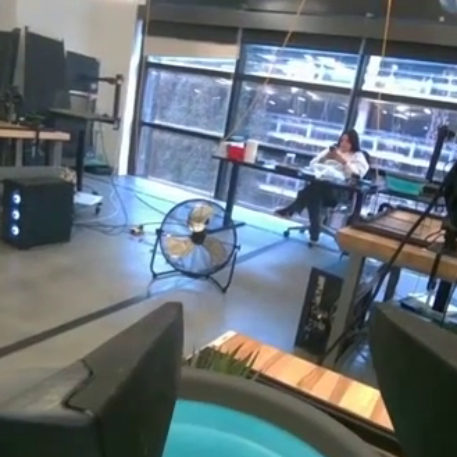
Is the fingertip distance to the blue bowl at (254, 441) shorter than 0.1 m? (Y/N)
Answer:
N.
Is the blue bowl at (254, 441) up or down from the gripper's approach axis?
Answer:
Down.
